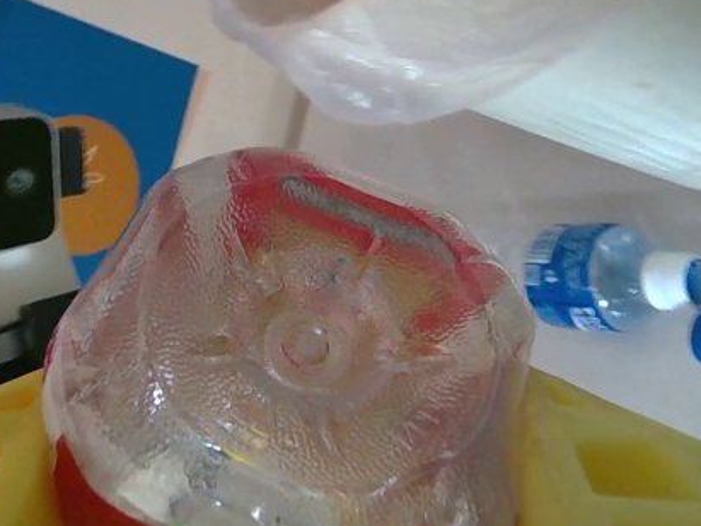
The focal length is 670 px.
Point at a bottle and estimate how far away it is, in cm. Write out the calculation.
Pixel: (594, 277)
Opposite edges: (617, 224), (617, 330)
Size in pixels = 330 - 224 = 106 px
Actual size ≈ 5.9 cm
Depth = focal length * actual size / size in pixels = 670 * 5.9 / 106 = 37.3 cm
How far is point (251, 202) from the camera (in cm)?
8.3
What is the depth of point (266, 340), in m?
0.075
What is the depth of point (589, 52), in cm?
21.4
